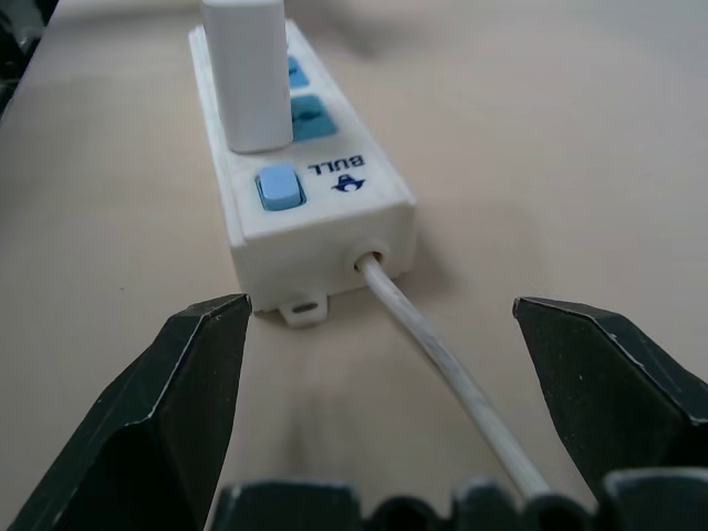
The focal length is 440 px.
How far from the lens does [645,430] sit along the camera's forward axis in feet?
0.209

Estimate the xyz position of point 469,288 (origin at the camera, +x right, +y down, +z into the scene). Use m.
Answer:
(0.045, 0.009, 0.163)

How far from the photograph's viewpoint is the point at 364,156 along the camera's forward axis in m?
0.158

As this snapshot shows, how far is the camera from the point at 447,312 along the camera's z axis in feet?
0.509

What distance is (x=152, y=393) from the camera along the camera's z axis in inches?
2.37

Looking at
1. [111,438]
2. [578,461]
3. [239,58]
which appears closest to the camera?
[111,438]

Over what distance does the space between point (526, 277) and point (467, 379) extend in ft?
0.197

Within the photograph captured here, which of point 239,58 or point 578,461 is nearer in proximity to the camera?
point 578,461

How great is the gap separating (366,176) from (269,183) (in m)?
0.033

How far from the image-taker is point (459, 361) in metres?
0.140

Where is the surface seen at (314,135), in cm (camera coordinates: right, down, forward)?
(-1.3, -5.0, 16.8)

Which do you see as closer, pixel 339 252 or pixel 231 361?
pixel 231 361

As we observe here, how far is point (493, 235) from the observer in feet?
0.593

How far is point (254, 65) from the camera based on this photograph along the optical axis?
14.2cm

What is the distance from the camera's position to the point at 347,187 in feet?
0.478

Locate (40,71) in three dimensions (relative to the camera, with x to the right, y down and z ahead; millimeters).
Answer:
(-206, -130, 289)

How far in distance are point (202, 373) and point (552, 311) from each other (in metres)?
0.068

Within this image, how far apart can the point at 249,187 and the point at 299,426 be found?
0.256 ft

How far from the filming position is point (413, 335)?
15.3 centimetres

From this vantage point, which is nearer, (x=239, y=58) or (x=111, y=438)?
(x=111, y=438)

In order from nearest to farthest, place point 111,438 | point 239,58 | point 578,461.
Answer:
point 111,438 < point 578,461 < point 239,58

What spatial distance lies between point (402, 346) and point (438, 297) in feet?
0.080
